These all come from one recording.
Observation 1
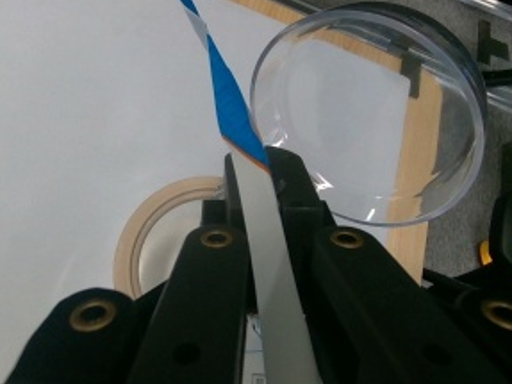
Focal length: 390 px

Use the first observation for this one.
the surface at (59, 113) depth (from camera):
25.4 cm.
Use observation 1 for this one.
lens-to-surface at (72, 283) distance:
22.5 cm.
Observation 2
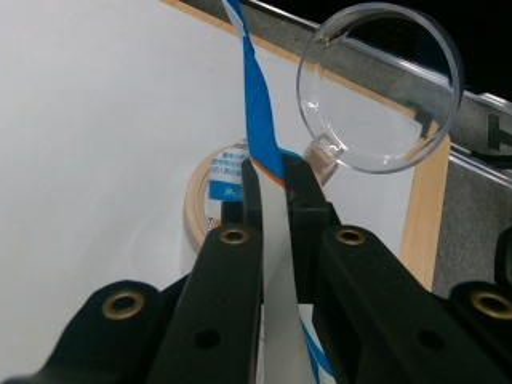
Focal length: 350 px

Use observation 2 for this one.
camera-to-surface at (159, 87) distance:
32.7 cm.
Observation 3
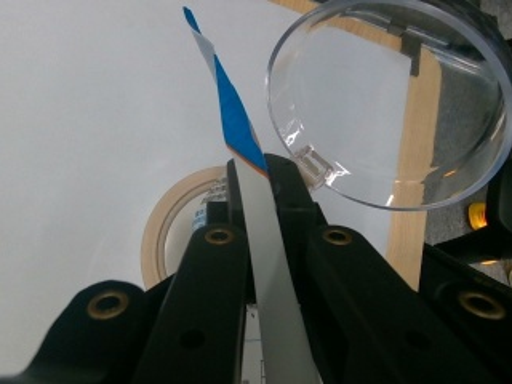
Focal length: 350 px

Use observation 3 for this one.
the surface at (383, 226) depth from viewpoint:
28.3 cm.
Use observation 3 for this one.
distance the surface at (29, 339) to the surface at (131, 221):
9.2 cm.
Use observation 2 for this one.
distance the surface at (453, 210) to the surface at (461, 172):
18.7 cm.
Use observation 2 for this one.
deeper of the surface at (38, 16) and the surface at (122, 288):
The surface at (38, 16).
